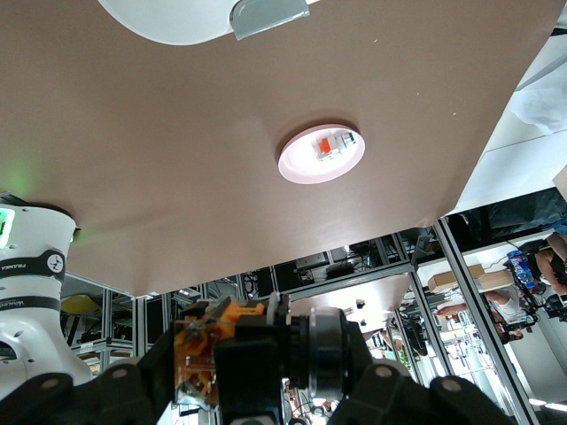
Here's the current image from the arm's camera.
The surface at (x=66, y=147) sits 0.56 m from the camera.
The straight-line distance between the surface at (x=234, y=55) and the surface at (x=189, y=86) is 0.08 m.
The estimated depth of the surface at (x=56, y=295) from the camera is 0.66 m.
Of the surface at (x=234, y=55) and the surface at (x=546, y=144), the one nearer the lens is the surface at (x=234, y=55).
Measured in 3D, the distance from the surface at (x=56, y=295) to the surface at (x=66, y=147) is 0.30 m.
